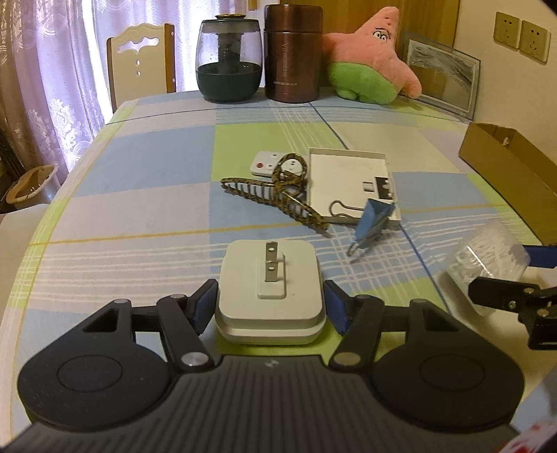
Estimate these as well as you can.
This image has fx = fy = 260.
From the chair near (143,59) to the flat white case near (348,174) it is 107.4 cm.
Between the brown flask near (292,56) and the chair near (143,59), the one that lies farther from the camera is the chair.
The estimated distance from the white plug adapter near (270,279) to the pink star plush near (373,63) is 45.2 cm.
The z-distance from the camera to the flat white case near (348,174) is 25.3 cm.
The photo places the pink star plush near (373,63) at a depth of 39.0 cm.
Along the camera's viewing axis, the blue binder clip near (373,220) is 18.8 cm out.
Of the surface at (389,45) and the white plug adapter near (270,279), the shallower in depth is the white plug adapter near (270,279).
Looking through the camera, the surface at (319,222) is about 21.1 cm away.
